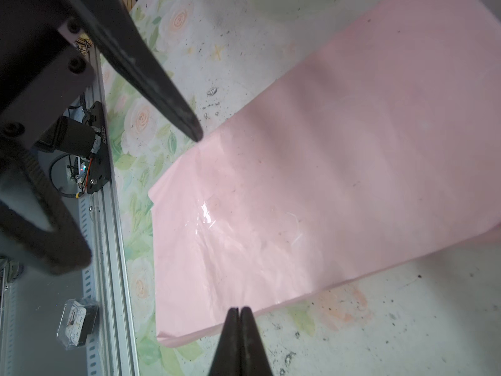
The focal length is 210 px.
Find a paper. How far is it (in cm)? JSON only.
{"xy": [385, 153], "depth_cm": 11.5}
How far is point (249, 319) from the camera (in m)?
0.083
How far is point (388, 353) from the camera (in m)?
0.160
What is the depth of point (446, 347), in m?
0.145
